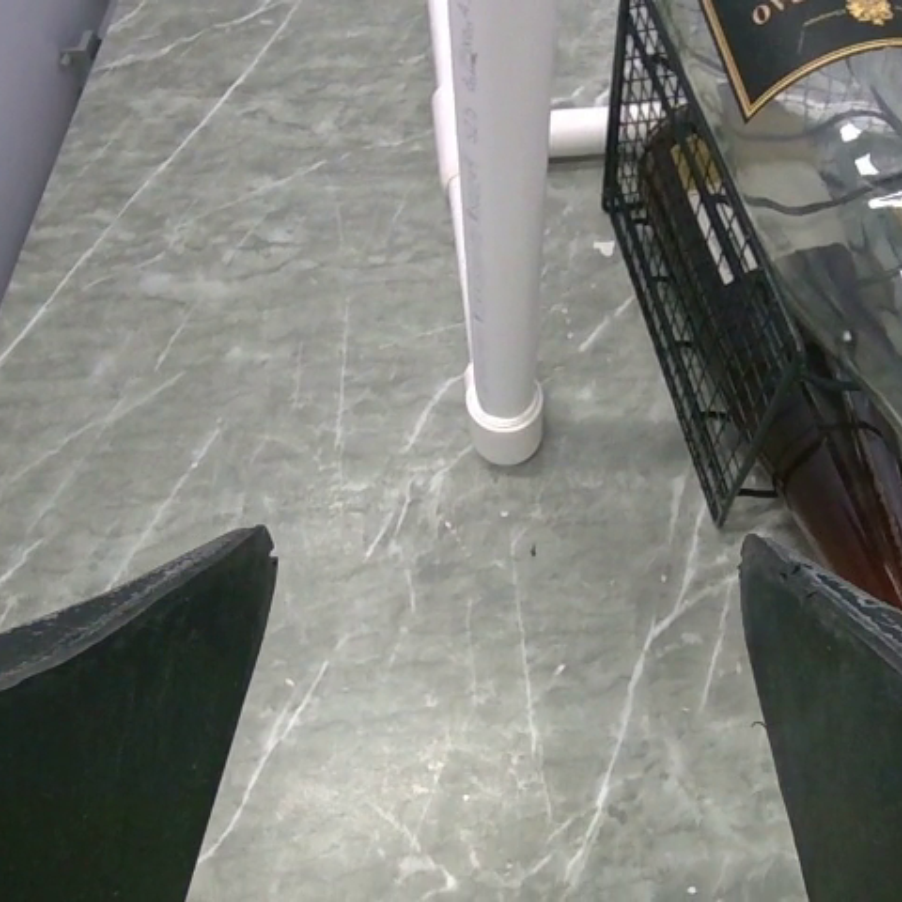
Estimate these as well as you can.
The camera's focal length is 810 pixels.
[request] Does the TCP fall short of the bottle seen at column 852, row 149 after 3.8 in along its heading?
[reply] yes
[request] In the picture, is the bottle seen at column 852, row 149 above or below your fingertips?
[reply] above
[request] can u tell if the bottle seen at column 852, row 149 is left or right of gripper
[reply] right
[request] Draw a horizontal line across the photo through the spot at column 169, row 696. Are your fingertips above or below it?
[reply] above
